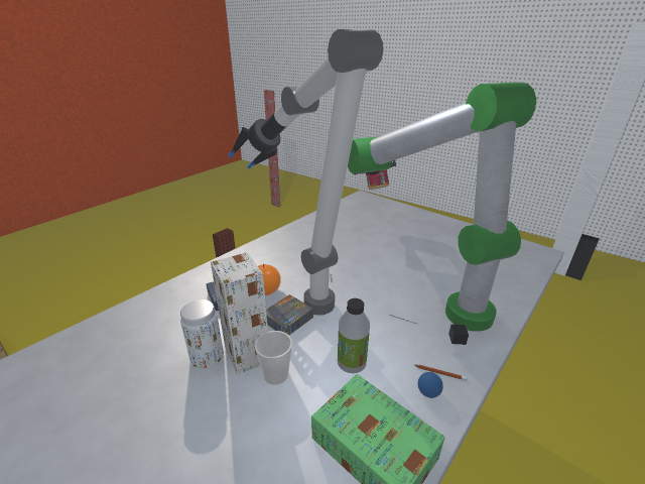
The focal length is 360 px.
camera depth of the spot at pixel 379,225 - 48 inches.
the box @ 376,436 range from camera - 20 inches.
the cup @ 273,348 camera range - 27 inches.
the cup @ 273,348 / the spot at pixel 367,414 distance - 9 inches.
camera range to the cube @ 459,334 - 29 inches.
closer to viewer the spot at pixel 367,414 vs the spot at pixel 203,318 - The spot at pixel 367,414.
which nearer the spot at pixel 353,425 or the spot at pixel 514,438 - The spot at pixel 353,425.
